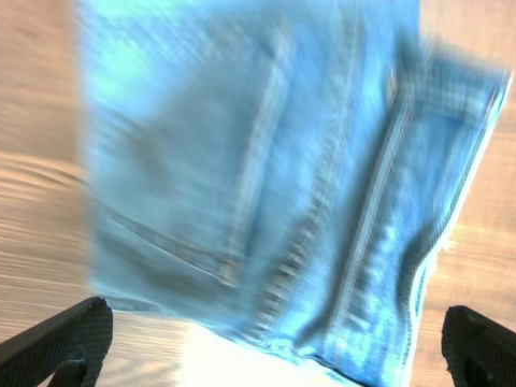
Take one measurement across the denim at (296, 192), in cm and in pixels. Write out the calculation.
Physical size ≈ 28.8 cm
Opposite edges: (90, 192), (466, 192)
Apparent size = 466 - 90 = 376 px
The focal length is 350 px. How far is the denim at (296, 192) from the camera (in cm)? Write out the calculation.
Depth = focal length * physical size / apparent size = 350 * 28.8 / 376 = 26.8 cm
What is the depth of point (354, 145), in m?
0.261
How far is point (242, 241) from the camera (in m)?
0.273
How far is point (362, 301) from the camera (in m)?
0.295
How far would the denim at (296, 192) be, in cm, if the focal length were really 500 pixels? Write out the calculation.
Depth = focal length * physical size / apparent size = 500 * 28.8 / 376 = 38.3 cm
